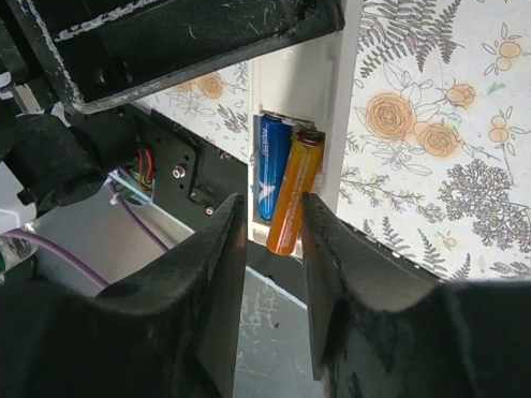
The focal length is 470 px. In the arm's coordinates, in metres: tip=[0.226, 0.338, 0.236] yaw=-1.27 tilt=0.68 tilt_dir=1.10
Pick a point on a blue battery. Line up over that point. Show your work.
Blue battery: pixel (276, 132)
Spot straight below the gripper: (284, 192)
Error right in the image ≈ -0.004 m
Error up in the image ≈ 0.022 m
Image right, in the arm's axes = (cos(yaw), sin(yaw)) = (cos(-1.27), sin(-1.27)) = (0.296, -0.955)
Image up, in the arm's axes = (-sin(yaw), cos(yaw)) = (0.955, 0.296)
Move = error right × image right + error up × image up = -0.004 × (0.296, -0.955) + 0.022 × (0.955, 0.296) = (0.020, 0.010) m
Target = tip + move = (0.226, 0.338) + (0.020, 0.010) = (0.246, 0.348) m
Distance to move = √(0.020² + 0.010²) = 0.022 m
Lined up already (within 0.02 m)? 0.022 ≥ 0.02, so no
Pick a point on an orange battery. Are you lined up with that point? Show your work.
Orange battery: pixel (304, 161)
Spot straight below the gripper: (284, 192)
Error right in the image ≈ 0.006 m
Error up in the image ≈ 0.013 m
Image right, in the arm's axes = (cos(yaw), sin(yaw)) = (cos(-1.27), sin(-1.27)) = (0.296, -0.955)
Image up, in the arm's axes = (-sin(yaw), cos(yaw)) = (0.955, 0.296)
Move = error right × image right + error up × image up = 0.006 × (0.296, -0.955) + 0.013 × (0.955, 0.296) = (0.014, -0.002) m
Target = tip + move = (0.226, 0.338) + (0.014, -0.002) = (0.240, 0.336) m
Distance to move = √(0.014² + (-0.002)²) = 0.014 m
Lined up (within 0.02 m)? 0.014 < 0.02, so yes
